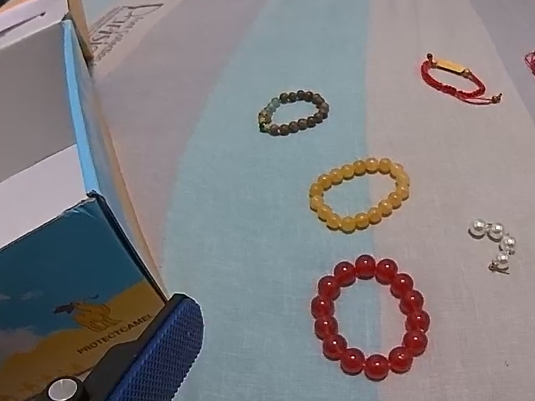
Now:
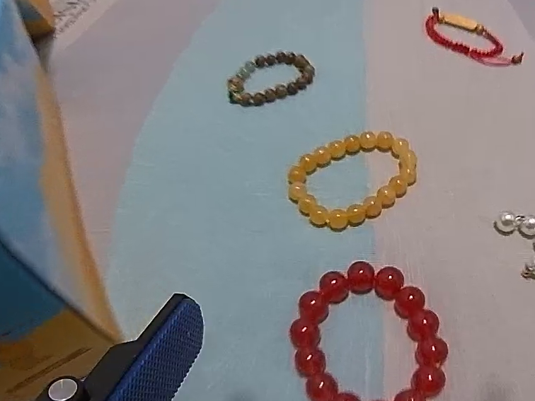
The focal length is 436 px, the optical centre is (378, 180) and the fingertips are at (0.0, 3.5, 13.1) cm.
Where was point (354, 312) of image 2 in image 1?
[359, 292]
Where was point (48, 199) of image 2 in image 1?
[121, 201]
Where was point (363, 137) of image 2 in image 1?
[368, 162]
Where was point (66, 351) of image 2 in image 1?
[134, 316]
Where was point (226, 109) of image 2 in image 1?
[258, 136]
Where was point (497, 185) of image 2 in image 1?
[473, 200]
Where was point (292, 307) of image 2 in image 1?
[312, 288]
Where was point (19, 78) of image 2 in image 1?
[89, 100]
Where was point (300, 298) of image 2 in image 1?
[319, 281]
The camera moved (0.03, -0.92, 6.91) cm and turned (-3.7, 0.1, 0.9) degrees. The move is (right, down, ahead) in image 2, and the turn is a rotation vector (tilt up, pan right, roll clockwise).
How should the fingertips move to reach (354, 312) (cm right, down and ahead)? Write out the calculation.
Same point in image 1: (359, 292)
Lens distortion: small
Corrected for the turn = (359, 292) rotated by (3.7, -0.1, -0.9) degrees = (360, 263)
Shift in y = 263 - 312 = -49 px
Pixels from centre = 263 - 180 = 83 px
Depth = (focal length · move down - pixels from centre · move ahead) / shift = (436 · (-0.92) - 83 · 6.91) / (-49) = (-401.12 - 573.53) / (-49) = -974.65 / (-49) = 19.9 cm
Right of the camera ≈ -1.1 cm
Down from the camera ≈ 6.2 cm
From the fingertips = (right, down, depth) - fingertips = (-1.1, 6.2, 19.9) - (0.0, 3.5, 13.1) = (-1.1, 2.7, 6.8) cm
Is that point where the fingertips would close? no
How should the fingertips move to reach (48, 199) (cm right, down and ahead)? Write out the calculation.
Same point in image 1: (121, 201)
Lens distortion: too large to triangulate
Estimated depth ≈ 16.5 cm
Right of the camera ≈ -15.8 cm
Down from the camera ≈ 0.9 cm
From the fingertips = (right, down, depth) - fingertips = (-15.8, 0.9, 16.5) - (0.0, 3.5, 13.1) = (-15.8, -2.6, 3.4) cm
Is that point where the fingertips would close? no
